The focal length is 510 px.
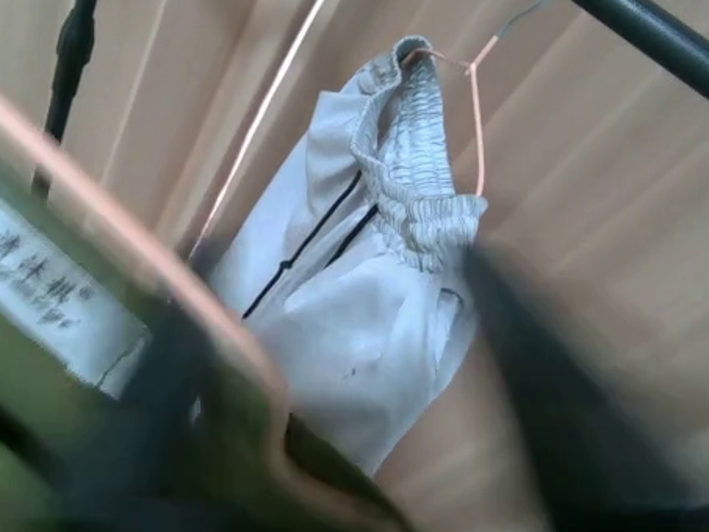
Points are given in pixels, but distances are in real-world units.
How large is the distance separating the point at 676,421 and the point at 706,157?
42.5 cm

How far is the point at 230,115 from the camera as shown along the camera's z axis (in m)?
0.814

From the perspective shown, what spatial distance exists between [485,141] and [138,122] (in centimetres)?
58.0

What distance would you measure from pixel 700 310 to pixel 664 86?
30.6 centimetres

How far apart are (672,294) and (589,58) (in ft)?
1.092

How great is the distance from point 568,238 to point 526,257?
0.208 ft

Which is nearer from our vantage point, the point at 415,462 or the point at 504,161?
the point at 504,161

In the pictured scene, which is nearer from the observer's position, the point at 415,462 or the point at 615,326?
the point at 615,326

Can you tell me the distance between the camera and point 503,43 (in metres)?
0.616

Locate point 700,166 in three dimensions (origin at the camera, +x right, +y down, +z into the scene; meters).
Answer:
(0.392, -0.114, 0.621)

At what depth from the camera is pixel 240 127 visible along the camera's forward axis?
82.4 centimetres

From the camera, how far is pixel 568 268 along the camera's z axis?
750mm

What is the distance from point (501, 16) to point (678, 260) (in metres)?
0.380

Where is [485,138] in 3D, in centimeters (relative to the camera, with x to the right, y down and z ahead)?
(17.0, -16.8, 69.1)

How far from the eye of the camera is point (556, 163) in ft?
2.219

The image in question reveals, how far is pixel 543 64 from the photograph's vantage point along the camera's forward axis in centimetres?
61.7

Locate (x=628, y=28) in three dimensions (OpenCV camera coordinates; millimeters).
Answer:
(151, -132, 299)

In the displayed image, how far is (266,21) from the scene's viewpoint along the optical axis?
0.714 m

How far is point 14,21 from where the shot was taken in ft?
2.804

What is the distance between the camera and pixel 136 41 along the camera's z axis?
78.7 cm
